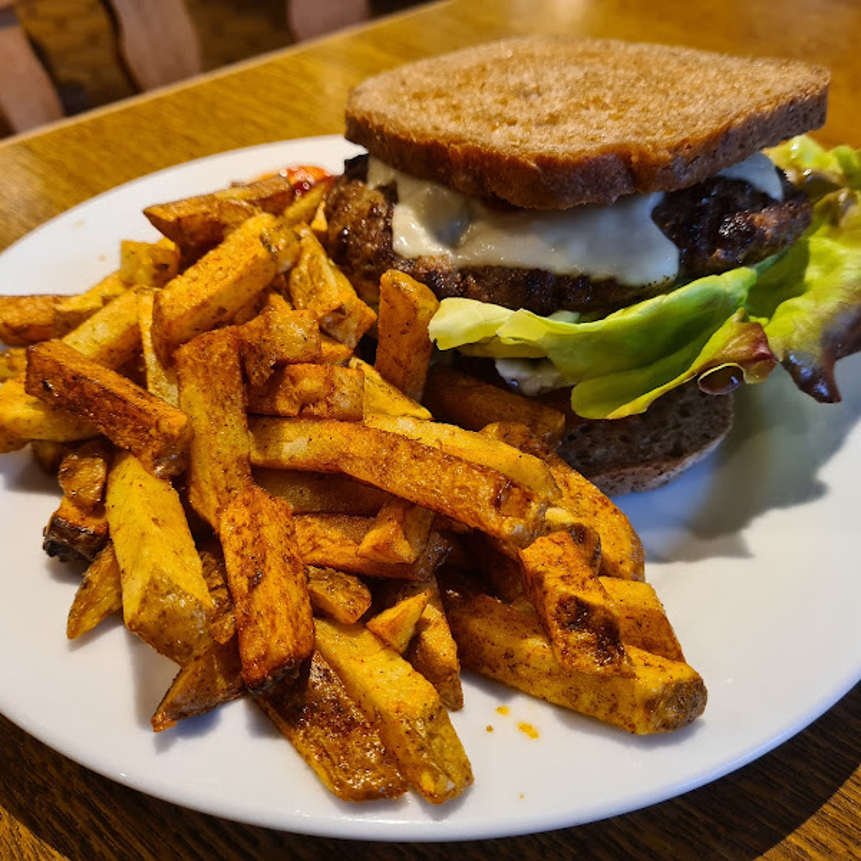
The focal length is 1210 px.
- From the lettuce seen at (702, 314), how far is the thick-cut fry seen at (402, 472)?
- 98 millimetres.
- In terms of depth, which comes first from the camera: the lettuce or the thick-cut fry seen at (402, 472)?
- The thick-cut fry.
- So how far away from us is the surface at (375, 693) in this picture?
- 230 millimetres.
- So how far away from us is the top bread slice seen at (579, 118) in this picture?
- 315 millimetres.
